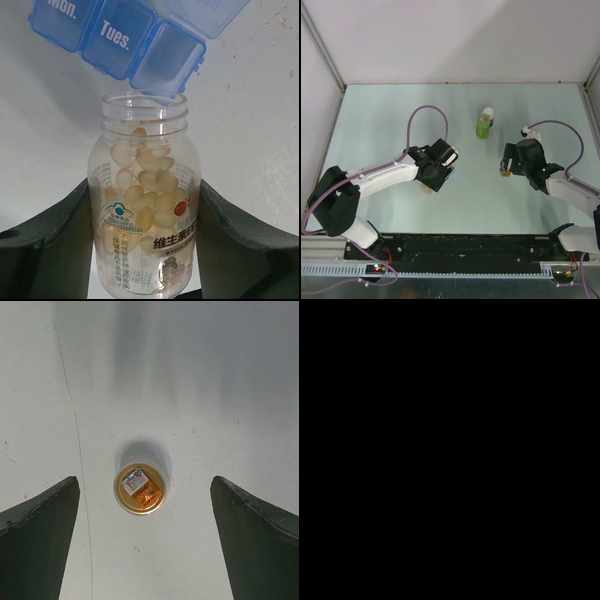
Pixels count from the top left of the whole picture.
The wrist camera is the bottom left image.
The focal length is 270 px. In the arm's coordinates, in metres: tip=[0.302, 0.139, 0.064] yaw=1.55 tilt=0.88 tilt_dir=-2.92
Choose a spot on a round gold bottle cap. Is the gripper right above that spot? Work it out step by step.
Round gold bottle cap: pixel (140, 488)
Where the gripper would land: (161, 473)
Offset right in the image ≈ -0.015 m
Offset up in the image ≈ -0.011 m
Image right, in the arm's axes = (cos(yaw), sin(yaw)) = (cos(1.55), sin(1.55)) = (0.021, 1.000)
Image up, in the arm's axes = (-sin(yaw), cos(yaw)) = (-1.000, 0.021)
Move = offset right · image right + offset up · image up = -0.015 · (0.021, 1.000) + (-0.011) · (-1.000, 0.021) = (0.011, -0.015) m
New position = tip + move = (0.302, 0.139) + (0.011, -0.015) = (0.313, 0.124) m
Distance to move = √(0.011² + (-0.015)²) = 0.019 m
Lined up (within 0.02 m)? 0.019 < 0.02, so yes
